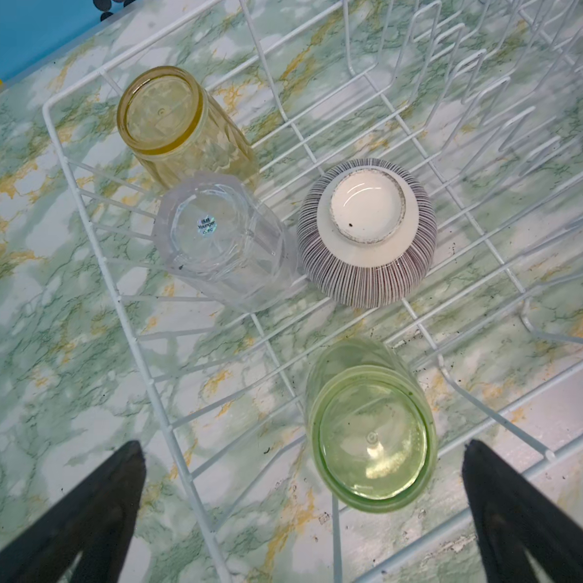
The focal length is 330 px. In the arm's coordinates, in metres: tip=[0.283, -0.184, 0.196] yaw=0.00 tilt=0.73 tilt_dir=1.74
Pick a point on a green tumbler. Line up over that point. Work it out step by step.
Green tumbler: pixel (369, 438)
Where the gripper would land: (318, 416)
Gap right in the picture: about 0.024 m
Gap up in the picture: about -0.009 m
Picture right, in the arm's axes = (cos(yaw), sin(yaw)) = (cos(0.00), sin(0.00)) = (1.000, 0.000)
Picture up, in the arm's axes = (-sin(yaw), cos(yaw)) = (0.000, 1.000)
Move = gap right * picture right + gap up * picture up = 0.024 * (1.000, 0.000) + (-0.009) * (0.000, 1.000) = (0.024, -0.009) m
Target = tip + move = (0.283, -0.184) + (0.024, -0.009) = (0.307, -0.193) m
Length of the move = sqrt(0.024^2 + (-0.009)^2) = 0.026 m
Lined up before the move (within 0.02 m)? 0.026 >= 0.02, so no
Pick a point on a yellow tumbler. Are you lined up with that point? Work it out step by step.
Yellow tumbler: pixel (162, 110)
Where the gripper would land: (318, 416)
Gap right in the picture: about -0.103 m
Gap up in the picture: about 0.179 m
Picture right, in the arm's axes = (cos(yaw), sin(yaw)) = (cos(0.00), sin(0.00)) = (1.000, 0.000)
Picture up, in the arm's axes = (-sin(yaw), cos(yaw)) = (0.000, 1.000)
Move = gap right * picture right + gap up * picture up = -0.103 * (1.000, 0.000) + 0.179 * (0.000, 1.000) = (-0.103, 0.179) m
Target = tip + move = (0.283, -0.184) + (-0.103, 0.179) = (0.180, -0.005) m
Length of the move = sqrt((-0.103)^2 + 0.179^2) = 0.207 m
Lined up (within 0.02 m)? 0.207 >= 0.02, so no
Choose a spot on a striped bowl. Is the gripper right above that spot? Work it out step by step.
Striped bowl: pixel (367, 236)
Where the gripper would land: (318, 416)
Gap right in the picture: about 0.031 m
Gap up in the picture: about 0.100 m
Picture right, in the arm's axes = (cos(yaw), sin(yaw)) = (cos(0.00), sin(0.00)) = (1.000, 0.000)
Picture up, in the arm's axes = (-sin(yaw), cos(yaw)) = (0.000, 1.000)
Move = gap right * picture right + gap up * picture up = 0.031 * (1.000, 0.000) + 0.100 * (0.000, 1.000) = (0.031, 0.100) m
Target = tip + move = (0.283, -0.184) + (0.031, 0.100) = (0.314, -0.084) m
Length of the move = sqrt(0.031^2 + 0.100^2) = 0.105 m
Lined up (within 0.02 m)? 0.105 >= 0.02, so no
